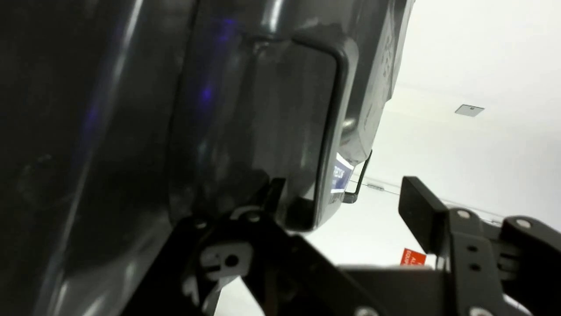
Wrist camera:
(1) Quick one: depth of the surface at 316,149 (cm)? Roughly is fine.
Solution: approximately 15 cm
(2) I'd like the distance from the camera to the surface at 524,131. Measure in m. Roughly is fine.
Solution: approximately 1.91 m
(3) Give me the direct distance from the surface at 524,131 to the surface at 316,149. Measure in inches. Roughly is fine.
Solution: approximately 90 in
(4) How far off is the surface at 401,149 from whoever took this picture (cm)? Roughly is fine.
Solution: approximately 222 cm
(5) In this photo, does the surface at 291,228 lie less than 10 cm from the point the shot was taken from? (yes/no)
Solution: no
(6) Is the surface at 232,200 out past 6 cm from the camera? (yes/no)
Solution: yes
